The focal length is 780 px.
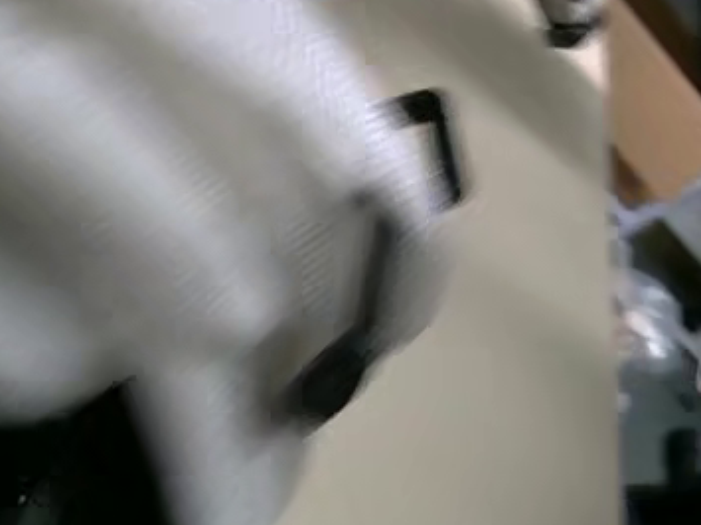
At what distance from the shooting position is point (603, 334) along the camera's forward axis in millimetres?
246

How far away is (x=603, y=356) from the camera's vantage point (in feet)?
0.787

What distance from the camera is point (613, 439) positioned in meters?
0.220

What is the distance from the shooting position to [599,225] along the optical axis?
286 millimetres

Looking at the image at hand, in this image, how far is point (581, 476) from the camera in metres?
0.200

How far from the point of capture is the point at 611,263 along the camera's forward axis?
278 mm

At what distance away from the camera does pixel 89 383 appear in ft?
0.205

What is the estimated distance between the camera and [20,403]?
2.42 inches

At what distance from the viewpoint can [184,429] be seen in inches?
2.57
